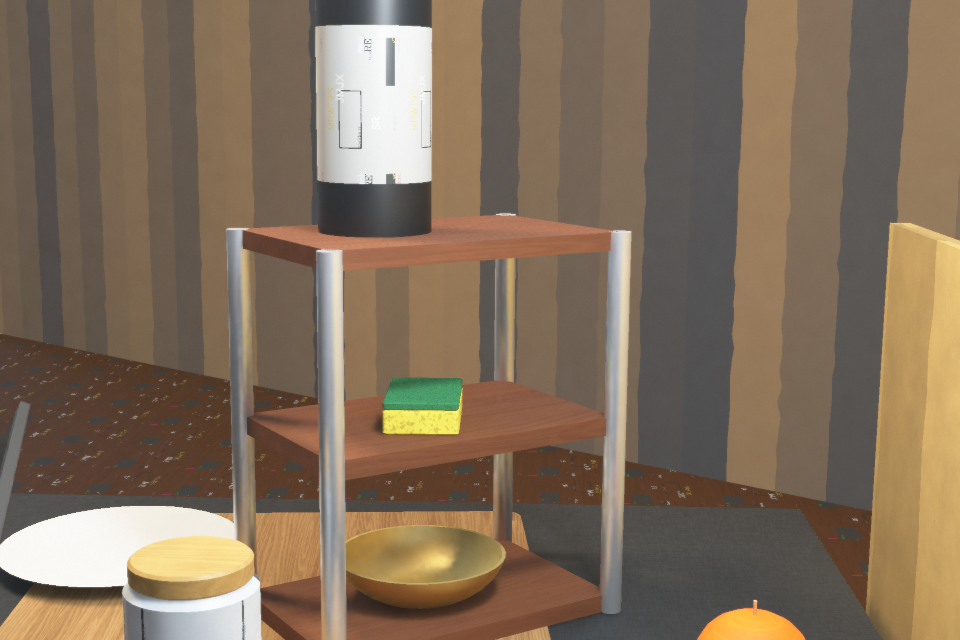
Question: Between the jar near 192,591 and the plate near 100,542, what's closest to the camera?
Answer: The nearer one is the jar.

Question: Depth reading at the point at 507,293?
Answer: 117.5 cm or so.

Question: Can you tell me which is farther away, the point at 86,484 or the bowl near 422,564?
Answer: That's the point at 86,484.

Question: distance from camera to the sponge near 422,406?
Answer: Its depth is about 99.6 cm.

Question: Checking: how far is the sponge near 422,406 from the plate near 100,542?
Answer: Approximately 41.6 cm.

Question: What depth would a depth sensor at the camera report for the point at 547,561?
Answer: 116.1 cm.

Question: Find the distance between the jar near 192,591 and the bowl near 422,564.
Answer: 36.3 cm or so.

